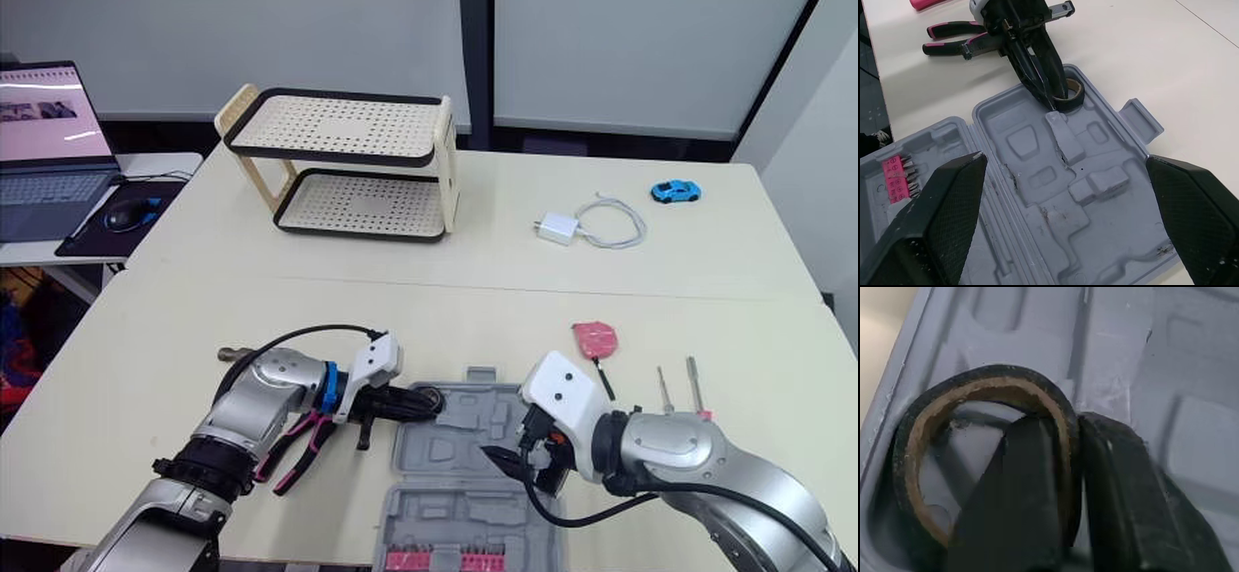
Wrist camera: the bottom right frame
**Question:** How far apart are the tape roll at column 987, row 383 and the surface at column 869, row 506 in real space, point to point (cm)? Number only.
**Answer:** 3.4

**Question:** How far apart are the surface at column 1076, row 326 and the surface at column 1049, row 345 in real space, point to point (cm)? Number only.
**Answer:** 1.1

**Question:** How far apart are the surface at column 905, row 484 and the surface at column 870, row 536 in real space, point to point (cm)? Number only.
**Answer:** 1.1

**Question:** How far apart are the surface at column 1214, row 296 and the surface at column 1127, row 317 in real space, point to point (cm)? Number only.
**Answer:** 4.9

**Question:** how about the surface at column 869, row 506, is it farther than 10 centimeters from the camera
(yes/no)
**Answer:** no

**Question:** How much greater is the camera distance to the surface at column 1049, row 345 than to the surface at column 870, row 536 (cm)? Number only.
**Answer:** 4.0

